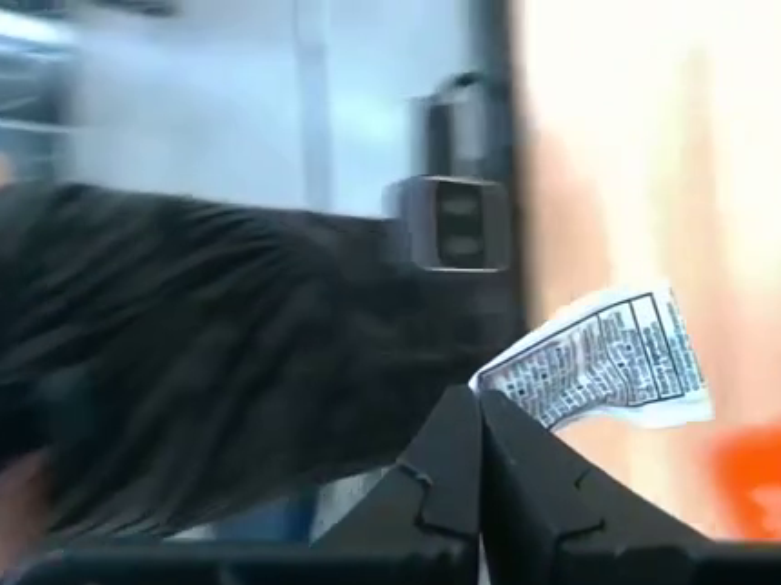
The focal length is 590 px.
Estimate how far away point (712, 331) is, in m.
0.214
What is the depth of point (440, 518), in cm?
6.3
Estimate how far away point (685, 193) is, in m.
0.219
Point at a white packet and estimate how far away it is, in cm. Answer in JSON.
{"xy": [603, 364], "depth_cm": 11.8}
